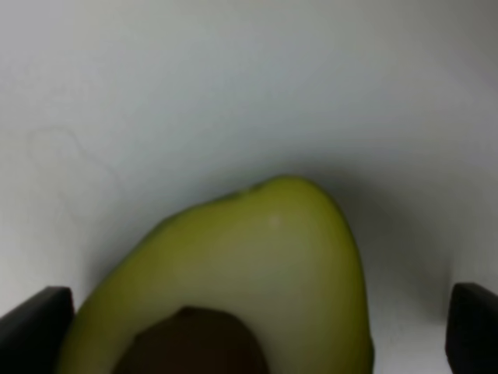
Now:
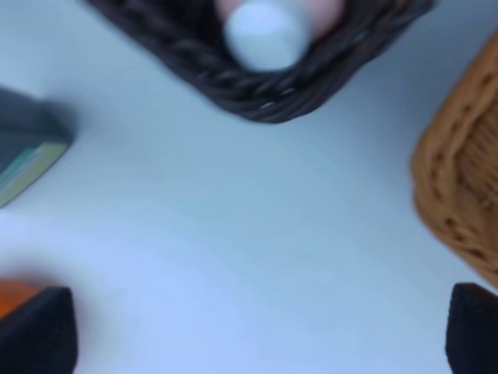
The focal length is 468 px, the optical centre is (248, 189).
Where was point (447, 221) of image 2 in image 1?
out of view
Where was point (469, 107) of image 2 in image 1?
out of view
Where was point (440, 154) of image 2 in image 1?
out of view
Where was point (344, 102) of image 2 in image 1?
out of view
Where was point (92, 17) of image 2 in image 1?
out of view
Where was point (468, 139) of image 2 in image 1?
out of view
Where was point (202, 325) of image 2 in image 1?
out of view
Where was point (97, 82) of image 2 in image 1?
out of view
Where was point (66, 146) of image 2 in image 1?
out of view
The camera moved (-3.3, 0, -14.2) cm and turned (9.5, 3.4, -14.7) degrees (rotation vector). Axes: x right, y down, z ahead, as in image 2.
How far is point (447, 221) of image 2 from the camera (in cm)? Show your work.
Match in image 1: out of view, so can't triangulate
Estimated depth ≈ 18.8 cm
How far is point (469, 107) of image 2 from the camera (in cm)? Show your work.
Match in image 1: out of view, so can't triangulate
Estimated depth ≈ 19.1 cm
